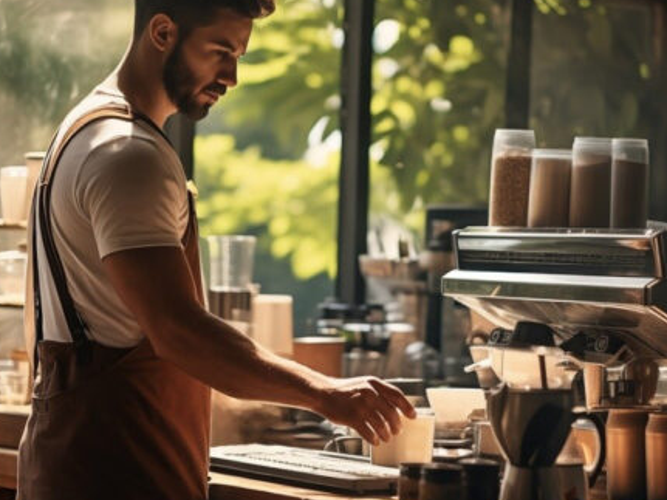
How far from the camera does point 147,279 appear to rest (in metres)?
2.49

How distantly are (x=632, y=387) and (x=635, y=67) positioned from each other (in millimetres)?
3792

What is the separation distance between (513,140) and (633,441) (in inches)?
24.2

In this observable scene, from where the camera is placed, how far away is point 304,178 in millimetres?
6460

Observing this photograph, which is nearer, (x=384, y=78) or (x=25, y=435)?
(x=25, y=435)

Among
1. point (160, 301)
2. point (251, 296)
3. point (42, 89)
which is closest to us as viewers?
point (160, 301)

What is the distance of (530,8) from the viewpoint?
617 cm

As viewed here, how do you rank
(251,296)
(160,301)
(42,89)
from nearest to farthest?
(160,301) → (251,296) → (42,89)

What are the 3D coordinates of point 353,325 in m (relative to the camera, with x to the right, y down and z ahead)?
(0.06, 0.22, 5.11)

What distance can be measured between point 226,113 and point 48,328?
10.8 feet

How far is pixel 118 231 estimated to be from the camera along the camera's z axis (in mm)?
2504

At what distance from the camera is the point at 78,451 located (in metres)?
2.68

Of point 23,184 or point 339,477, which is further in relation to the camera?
point 23,184

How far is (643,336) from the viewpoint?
2.82 meters

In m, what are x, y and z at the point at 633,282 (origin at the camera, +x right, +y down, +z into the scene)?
(0.47, 0.05, 2.69)

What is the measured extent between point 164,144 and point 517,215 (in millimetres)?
730

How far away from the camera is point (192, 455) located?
2743mm

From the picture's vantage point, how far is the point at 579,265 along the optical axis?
283 centimetres

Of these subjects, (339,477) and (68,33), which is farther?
(68,33)

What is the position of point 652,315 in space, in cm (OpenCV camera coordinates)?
(50, 10, 270)

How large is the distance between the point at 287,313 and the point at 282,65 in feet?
5.98

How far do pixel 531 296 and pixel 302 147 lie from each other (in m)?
3.28

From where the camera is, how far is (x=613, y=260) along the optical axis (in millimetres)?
2748
